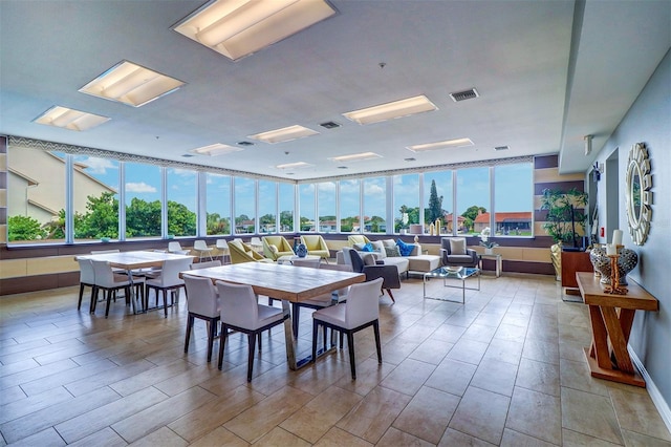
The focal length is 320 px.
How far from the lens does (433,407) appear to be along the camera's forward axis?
2270 mm

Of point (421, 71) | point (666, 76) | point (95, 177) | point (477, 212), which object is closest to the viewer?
point (666, 76)

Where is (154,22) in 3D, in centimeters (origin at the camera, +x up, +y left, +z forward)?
(155, 140, 245)

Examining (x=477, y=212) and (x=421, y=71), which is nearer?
(x=421, y=71)

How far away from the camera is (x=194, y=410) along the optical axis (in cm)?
224

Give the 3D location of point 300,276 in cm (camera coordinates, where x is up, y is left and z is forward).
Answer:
(-58, 38, 345)

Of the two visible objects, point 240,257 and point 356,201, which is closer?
point 240,257

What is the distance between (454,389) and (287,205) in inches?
384

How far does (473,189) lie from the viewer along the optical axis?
8.51 m

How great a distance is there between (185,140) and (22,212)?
3411 mm

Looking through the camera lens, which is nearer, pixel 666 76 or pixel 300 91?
pixel 666 76

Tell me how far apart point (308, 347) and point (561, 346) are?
267 cm

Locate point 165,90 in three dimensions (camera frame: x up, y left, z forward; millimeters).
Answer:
(1587, 2038, 3795)

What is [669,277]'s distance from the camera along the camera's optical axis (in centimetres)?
216

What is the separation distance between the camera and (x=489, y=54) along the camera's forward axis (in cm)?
289

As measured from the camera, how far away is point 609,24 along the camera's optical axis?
181 cm

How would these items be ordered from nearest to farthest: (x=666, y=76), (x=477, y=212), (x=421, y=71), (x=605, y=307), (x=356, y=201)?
(x=666, y=76) < (x=605, y=307) < (x=421, y=71) < (x=477, y=212) < (x=356, y=201)

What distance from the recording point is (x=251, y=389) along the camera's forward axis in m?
2.52

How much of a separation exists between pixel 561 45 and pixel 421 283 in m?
4.88

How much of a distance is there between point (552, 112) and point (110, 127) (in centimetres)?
683

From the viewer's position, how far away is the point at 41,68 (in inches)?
126

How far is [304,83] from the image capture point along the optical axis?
354 centimetres

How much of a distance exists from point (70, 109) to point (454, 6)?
206 inches
